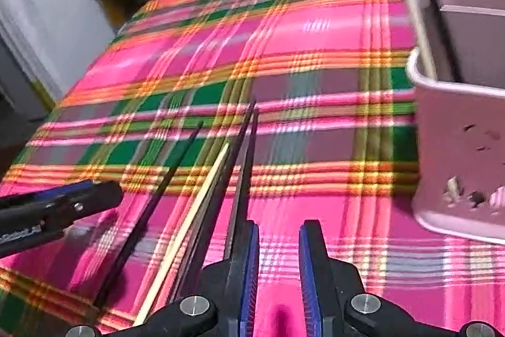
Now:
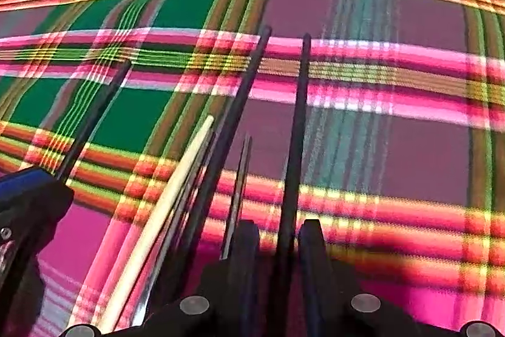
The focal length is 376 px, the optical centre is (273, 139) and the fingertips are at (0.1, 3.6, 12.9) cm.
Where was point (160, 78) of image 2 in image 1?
[199, 131]
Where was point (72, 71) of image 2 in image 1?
[144, 135]
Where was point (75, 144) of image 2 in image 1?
[152, 169]
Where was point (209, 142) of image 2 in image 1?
[227, 156]
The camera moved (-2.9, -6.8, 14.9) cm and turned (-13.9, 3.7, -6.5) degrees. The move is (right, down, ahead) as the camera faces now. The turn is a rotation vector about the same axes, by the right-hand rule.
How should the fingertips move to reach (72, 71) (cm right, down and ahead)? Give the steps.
In image 1: (144, 135)
Lens distortion: too large to triangulate
Estimated depth ≈ 20.2 cm
Right of the camera ≈ -12.2 cm
Down from the camera ≈ -4.1 cm
From the fingertips = (right, down, depth) - fingertips = (-12.2, -4.1, 20.2) - (0.1, 3.6, 12.9) = (-12.3, -7.7, 7.3) cm
Is that point where the fingertips would close? no
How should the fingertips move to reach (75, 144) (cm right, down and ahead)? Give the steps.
In image 1: (152, 169)
Lens distortion: large, but it has little effect on this depth
Without the rotation = (152, 169) rotated by (13.9, -3.7, 6.5) degrees = (125, 61)
Parallax in y = 61 - 144 = -83 px
Pixels from centre = 61 - 139 = -78 px
Depth = (focal length * move down - pixels from centre * move ahead) / parallax = (376 * (-6.8) - (-78) * 14.9) / (-83) = (-2556.8 - (-1162.2)) / (-83) = -1394.6 / (-83) = 16.8 cm
Right of the camera ≈ -9.8 cm
Down from the camera ≈ 0.3 cm
From the fingertips = (right, down, depth) - fingertips = (-9.8, 0.3, 16.8) - (0.1, 3.6, 12.9) = (-9.9, -3.3, 3.9) cm
Is that point where the fingertips would close? no
